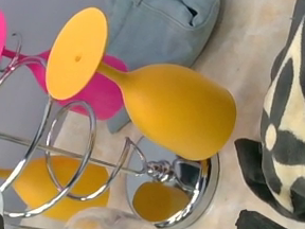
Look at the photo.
Compared with the point at (136, 84), the point at (234, 58) is farther from the lens by 172 mm.
Measured from the camera, the point at (132, 159) is 540 mm away.
In the comparison between the point at (123, 184) and the point at (287, 119), the closer to the camera is the point at (287, 119).
The range from the camera to the point at (185, 192) is 498 mm.
The camera sees the point at (129, 210) at a depth of 573 mm.
The direct distance between the point at (185, 192) and the point at (287, 119) works out to 231 mm.
